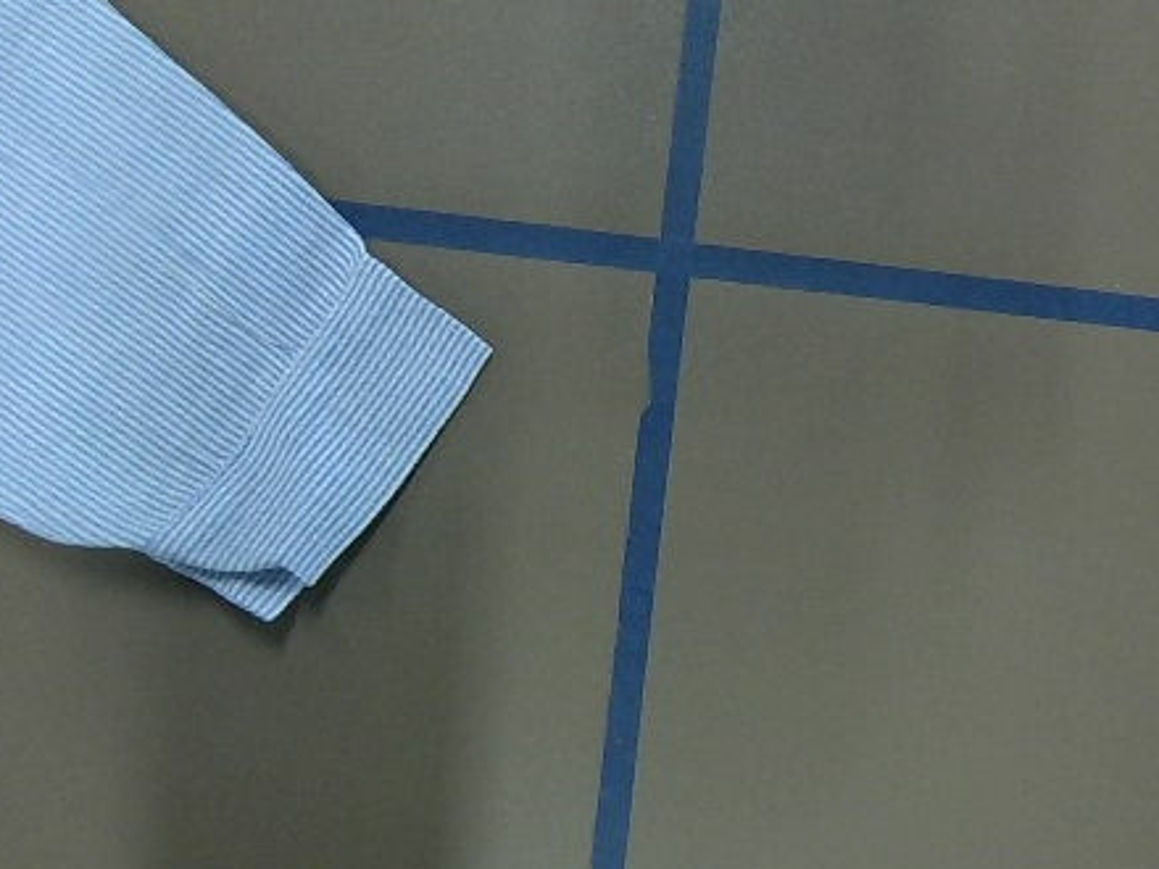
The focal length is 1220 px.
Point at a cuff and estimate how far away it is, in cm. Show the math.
Position in the image: (364, 398)
Edge pixels: (216, 589), (432, 306)
Size in pixels = √((432 - 216)² + (589 - 306)²) = 356 px
Physical size ≈ 10.0 cm
Depth = focal length · physical size / size in pixels = 1220 · 10.0 / 356 = 34.3 cm
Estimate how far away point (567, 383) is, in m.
0.354
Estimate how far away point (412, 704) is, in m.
0.354
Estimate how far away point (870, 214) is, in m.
0.357
